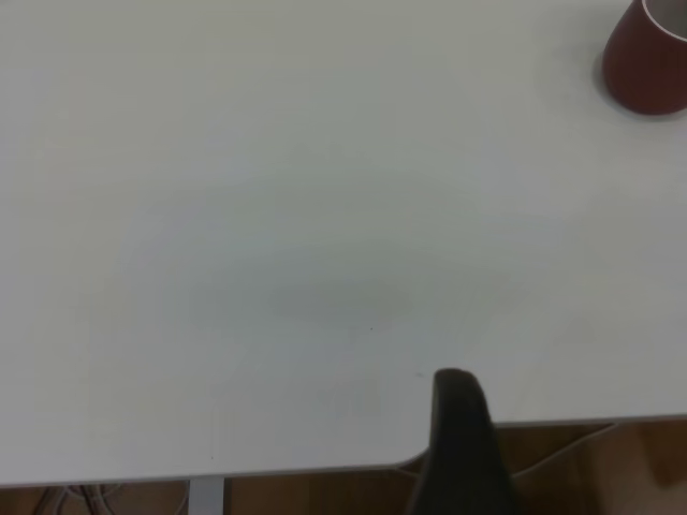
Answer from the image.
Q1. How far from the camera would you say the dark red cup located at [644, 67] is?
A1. 51.5 centimetres

